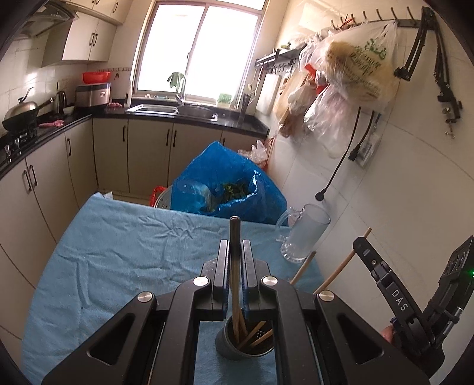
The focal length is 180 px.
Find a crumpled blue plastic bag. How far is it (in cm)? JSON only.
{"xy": [219, 178], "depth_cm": 76.3}
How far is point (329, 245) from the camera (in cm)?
57.7
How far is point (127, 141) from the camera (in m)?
1.21
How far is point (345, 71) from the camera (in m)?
0.32
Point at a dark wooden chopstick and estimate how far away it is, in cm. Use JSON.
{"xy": [235, 234], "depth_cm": 11.6}
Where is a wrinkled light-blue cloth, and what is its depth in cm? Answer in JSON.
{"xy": [118, 243], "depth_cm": 35.9}
